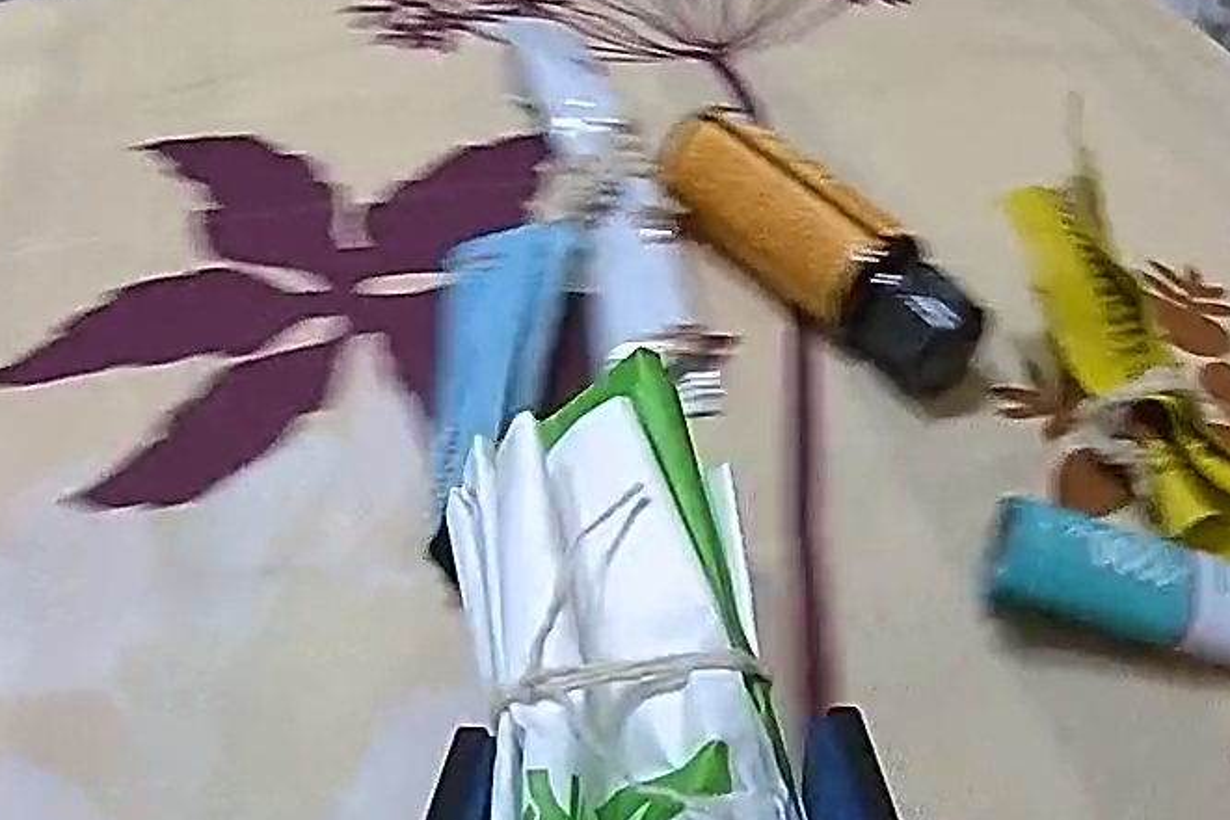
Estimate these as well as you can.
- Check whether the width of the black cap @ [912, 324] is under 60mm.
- yes
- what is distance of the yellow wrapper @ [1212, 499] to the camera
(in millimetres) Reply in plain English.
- Relative to the camera, the yellow wrapper @ [1212, 499] sits at a depth of 168mm.
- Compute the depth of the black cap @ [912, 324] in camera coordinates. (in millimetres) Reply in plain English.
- The camera sees the black cap @ [912, 324] at a depth of 189mm.
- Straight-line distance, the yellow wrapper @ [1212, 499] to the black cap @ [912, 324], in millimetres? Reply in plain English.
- The distance separating the yellow wrapper @ [1212, 499] and the black cap @ [912, 324] is roughly 58mm.
